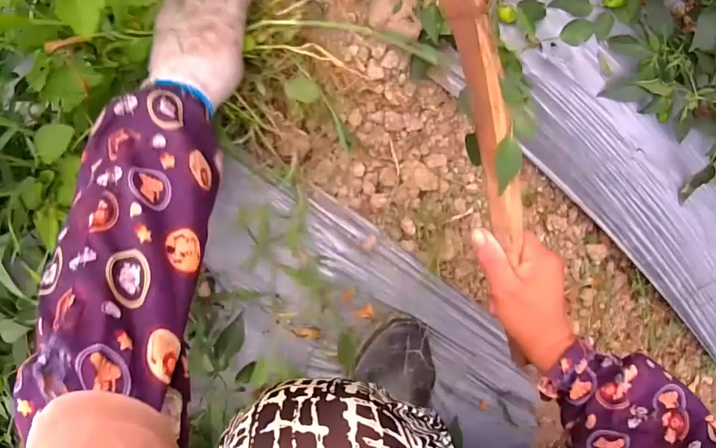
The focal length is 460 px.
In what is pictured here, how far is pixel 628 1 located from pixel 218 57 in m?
0.429

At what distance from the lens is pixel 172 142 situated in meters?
0.317

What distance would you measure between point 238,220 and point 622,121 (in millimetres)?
449

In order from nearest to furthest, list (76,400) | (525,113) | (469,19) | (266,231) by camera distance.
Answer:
(76,400) < (469,19) < (525,113) < (266,231)

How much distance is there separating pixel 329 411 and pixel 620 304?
1.827ft

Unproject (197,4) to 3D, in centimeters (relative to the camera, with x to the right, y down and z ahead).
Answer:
(-15.7, -22.1, 39.9)

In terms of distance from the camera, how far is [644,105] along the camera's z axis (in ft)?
1.400

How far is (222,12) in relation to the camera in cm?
40.5

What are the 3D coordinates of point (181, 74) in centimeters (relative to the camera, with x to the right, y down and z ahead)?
(-15.7, -13.7, 37.6)

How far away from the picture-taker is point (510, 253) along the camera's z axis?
14.86 inches

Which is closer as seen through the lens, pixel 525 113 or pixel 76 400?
pixel 76 400

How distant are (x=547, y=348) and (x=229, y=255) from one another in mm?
359

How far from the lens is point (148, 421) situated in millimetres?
204

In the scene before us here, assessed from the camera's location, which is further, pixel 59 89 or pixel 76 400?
pixel 59 89

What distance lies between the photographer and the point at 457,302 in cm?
56.4

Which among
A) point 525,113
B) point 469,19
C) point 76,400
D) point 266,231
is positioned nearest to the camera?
point 76,400

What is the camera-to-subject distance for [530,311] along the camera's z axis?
1.189 ft

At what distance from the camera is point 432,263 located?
1.785 feet

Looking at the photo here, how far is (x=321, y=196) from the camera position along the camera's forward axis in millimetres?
548

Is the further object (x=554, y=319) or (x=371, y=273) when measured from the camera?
(x=371, y=273)

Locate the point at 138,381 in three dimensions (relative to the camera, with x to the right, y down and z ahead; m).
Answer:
(-0.119, 0.083, 0.217)

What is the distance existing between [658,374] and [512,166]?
0.216 metres

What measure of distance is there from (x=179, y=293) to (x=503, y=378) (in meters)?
0.472
